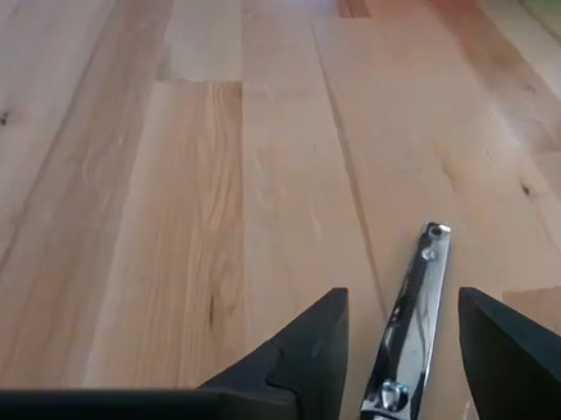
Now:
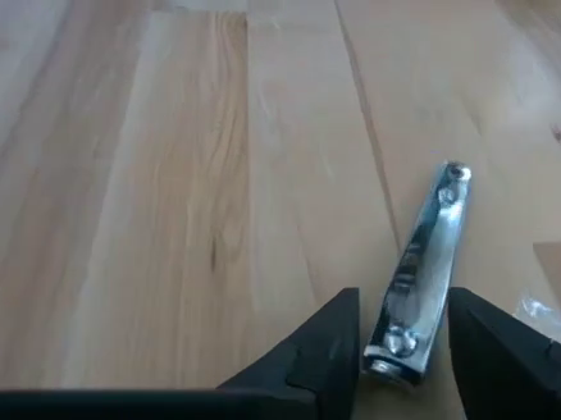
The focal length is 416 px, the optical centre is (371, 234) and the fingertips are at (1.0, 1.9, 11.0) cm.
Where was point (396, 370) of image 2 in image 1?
out of view
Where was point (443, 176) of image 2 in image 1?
[425, 236]
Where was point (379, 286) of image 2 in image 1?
[371, 349]
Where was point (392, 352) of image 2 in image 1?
[384, 407]
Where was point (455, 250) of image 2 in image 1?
[439, 307]
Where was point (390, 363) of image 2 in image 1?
[383, 417]
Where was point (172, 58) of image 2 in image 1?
[173, 126]
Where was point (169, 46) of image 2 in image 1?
[170, 115]
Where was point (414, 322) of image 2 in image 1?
[404, 375]
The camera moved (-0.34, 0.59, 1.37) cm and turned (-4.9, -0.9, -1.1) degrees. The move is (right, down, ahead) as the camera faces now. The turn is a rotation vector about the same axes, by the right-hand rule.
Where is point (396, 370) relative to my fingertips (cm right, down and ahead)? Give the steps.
Same point in image 1: out of view, so can't triangulate
Depth ≈ 9.5 cm
Right of the camera = (x − centre x) × depth / focal length = (396 − 371) × 9.5 / 416 = 0.6 cm
Down from the camera = (y − centre y) × depth / focal length = (370 − 234) × 9.5 / 416 = 3.1 cm
From the fingertips = (right, down, depth) − fingertips = (0.6, 3.1, 9.5) − (1.0, 1.9, 11.0) = (-0.4, 1.2, -1.5) cm
Between the fingers? yes
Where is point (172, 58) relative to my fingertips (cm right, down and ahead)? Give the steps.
Same point in image 1: (173, 126)
Lens distortion: small
With the camera's turn undone = (173, 126) rotated by (4.9, 0.9, 1.1) degrees = (178, 84)
Disparity in y = 84 − 58 = 26 px
Pixels from centre = 84 − 234 = -150 px
Depth = (focal length × move down − pixels from centre × move ahead) / disparity = (416 × 0.59 − (-150) × 1.37) / 26 = (245.44 − (-205.5)) / 26 = 450.94 / 26 = 17.3 cm
Right of the camera = (x − centre x) × depth / focal length = (172 − 371) × 17.3 / 416 = -8.3 cm
Down from the camera = (y − centre y) × depth / focal length = (58 − 234) × 17.3 / 416 = -7.3 cm
From the fingertips = (right, down, depth) − fingertips = (-8.3, -7.3, 17.3) − (1.0, 1.9, 11.0) = (-9.3, -9.2, 6.3) cm
Between the fingers? no
